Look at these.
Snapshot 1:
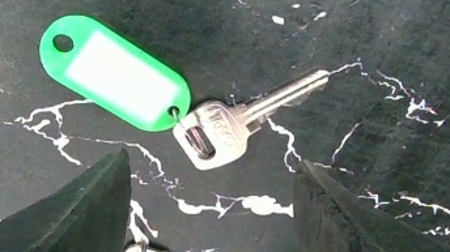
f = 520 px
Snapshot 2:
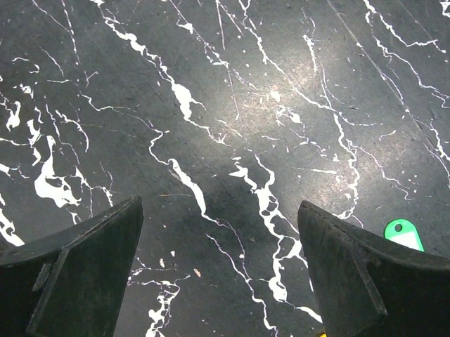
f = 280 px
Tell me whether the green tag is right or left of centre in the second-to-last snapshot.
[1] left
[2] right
[1] left
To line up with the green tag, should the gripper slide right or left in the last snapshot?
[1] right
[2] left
[1] right
